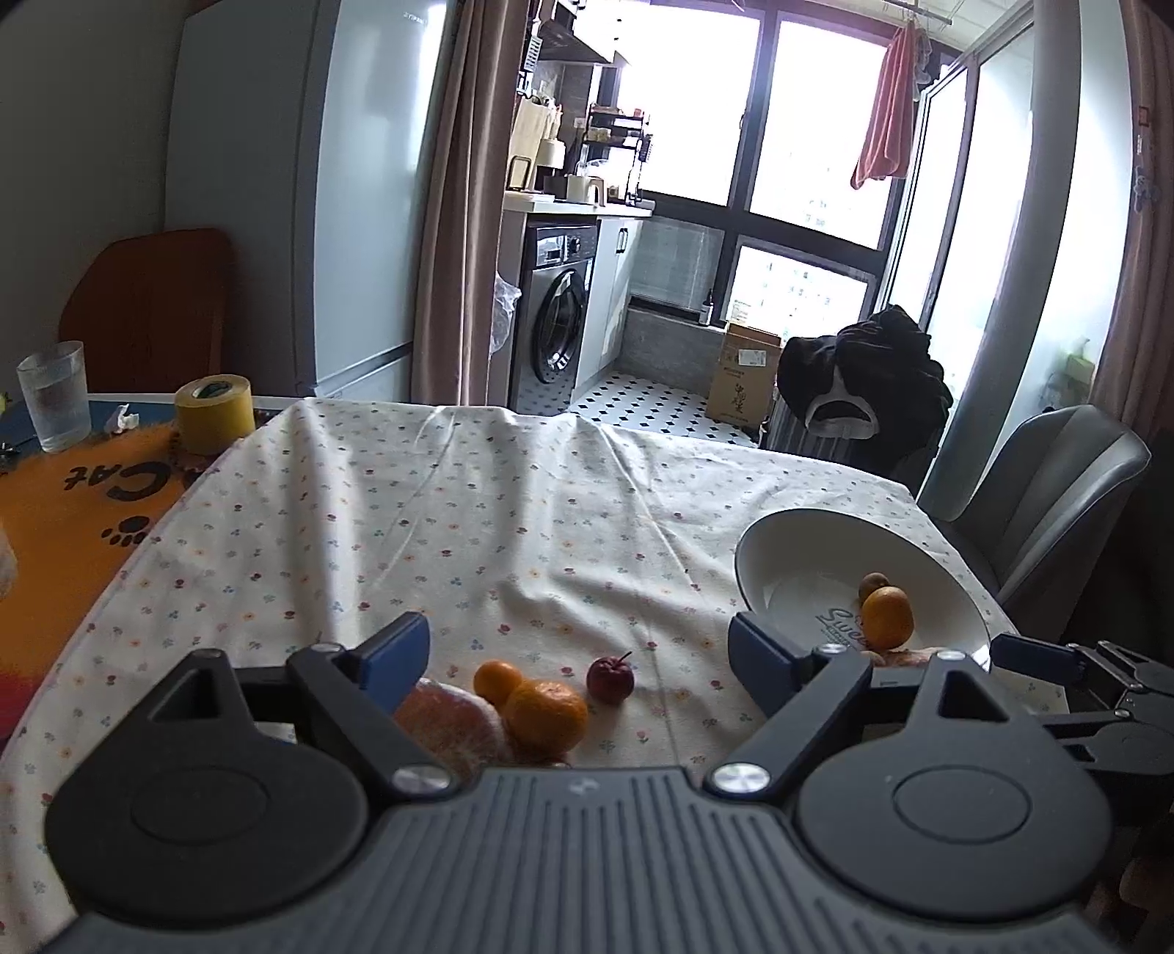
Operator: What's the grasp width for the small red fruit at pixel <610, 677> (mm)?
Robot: 26 millimetres
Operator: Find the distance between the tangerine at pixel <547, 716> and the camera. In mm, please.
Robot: 230 millimetres
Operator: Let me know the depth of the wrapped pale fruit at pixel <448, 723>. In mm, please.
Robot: 231 millimetres
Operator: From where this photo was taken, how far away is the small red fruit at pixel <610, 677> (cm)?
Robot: 27.2 centimetres
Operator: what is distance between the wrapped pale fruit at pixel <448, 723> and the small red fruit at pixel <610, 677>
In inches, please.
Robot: 3.4 inches
